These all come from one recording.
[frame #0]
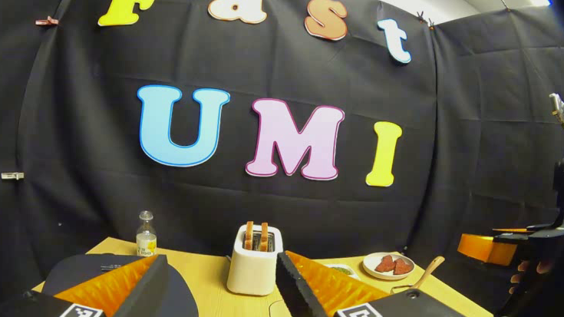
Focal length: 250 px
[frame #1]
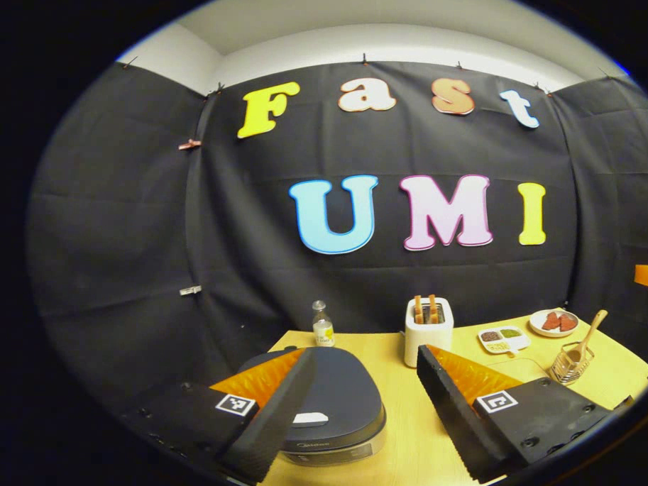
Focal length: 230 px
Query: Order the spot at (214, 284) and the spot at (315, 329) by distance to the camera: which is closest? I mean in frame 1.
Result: The spot at (315, 329).
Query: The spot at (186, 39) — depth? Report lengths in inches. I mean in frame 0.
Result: 30.5 inches.
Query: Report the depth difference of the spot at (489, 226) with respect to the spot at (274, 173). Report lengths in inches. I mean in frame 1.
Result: -8.2 inches.
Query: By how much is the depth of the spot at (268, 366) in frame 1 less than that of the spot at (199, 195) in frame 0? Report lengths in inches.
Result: 27.2 inches.
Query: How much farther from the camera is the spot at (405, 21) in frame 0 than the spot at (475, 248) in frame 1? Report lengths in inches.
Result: 8.9 inches.
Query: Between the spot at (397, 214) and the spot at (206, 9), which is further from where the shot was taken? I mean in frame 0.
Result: The spot at (397, 214).
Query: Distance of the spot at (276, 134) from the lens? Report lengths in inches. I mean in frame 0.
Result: 34.5 inches.
